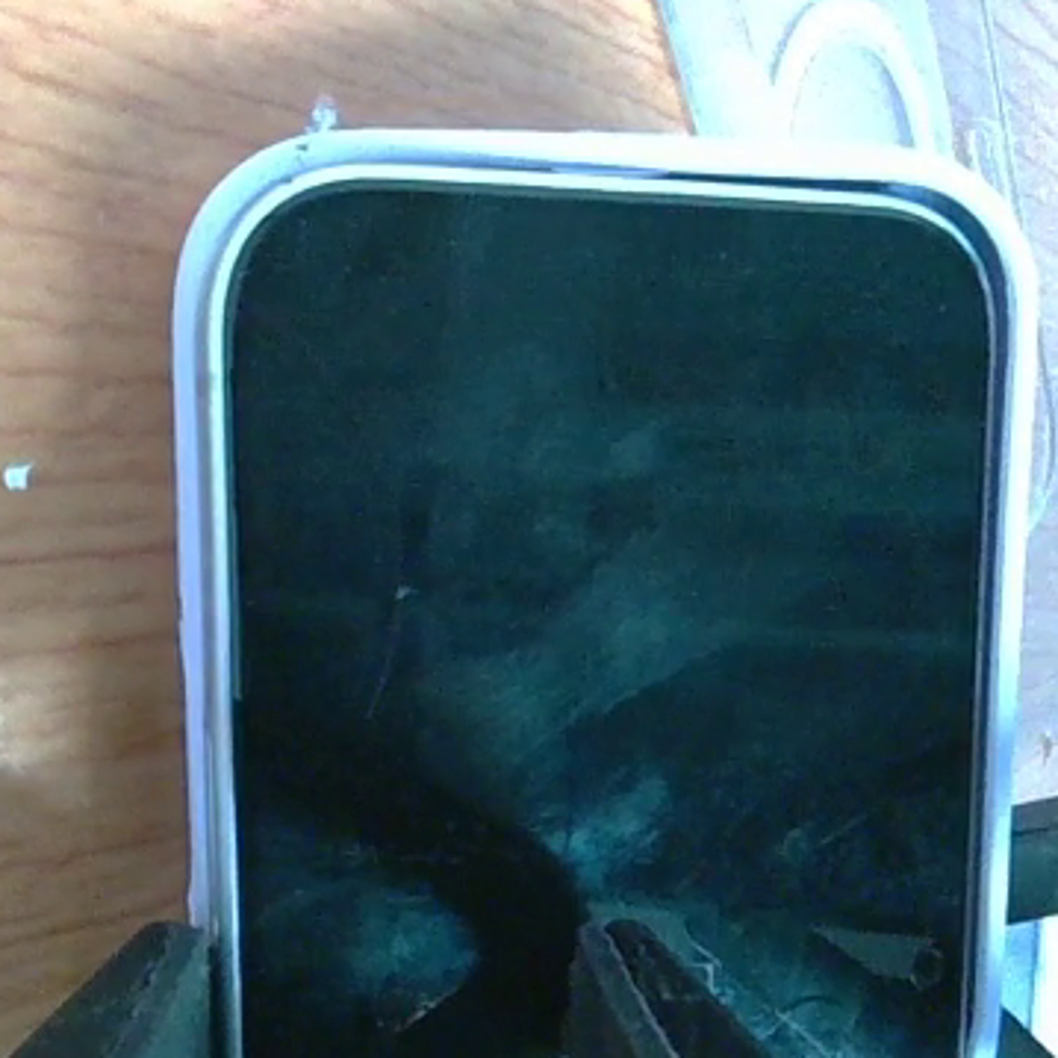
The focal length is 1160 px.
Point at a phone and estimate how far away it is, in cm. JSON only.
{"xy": [605, 452], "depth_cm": 9.8}
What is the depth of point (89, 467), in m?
0.095
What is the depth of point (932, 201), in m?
0.097
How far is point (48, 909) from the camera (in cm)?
9.6
